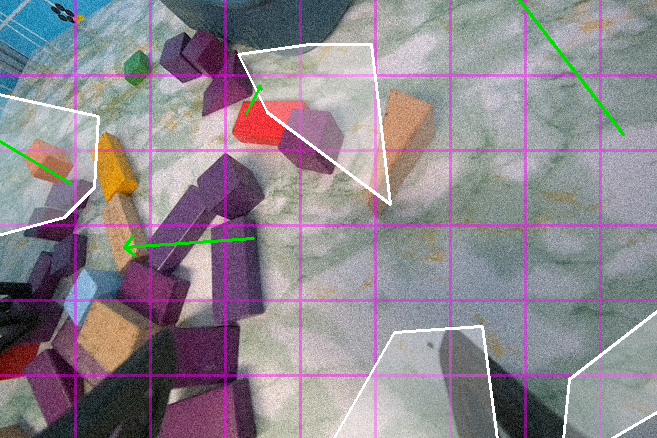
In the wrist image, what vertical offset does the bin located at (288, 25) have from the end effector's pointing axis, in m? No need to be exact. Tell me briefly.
Around 0.10 meters up, I think.
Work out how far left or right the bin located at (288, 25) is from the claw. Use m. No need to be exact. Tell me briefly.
Close to 0.01 meters to the left.
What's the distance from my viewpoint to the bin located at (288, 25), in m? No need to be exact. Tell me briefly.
Estimated at 0.20 meters.
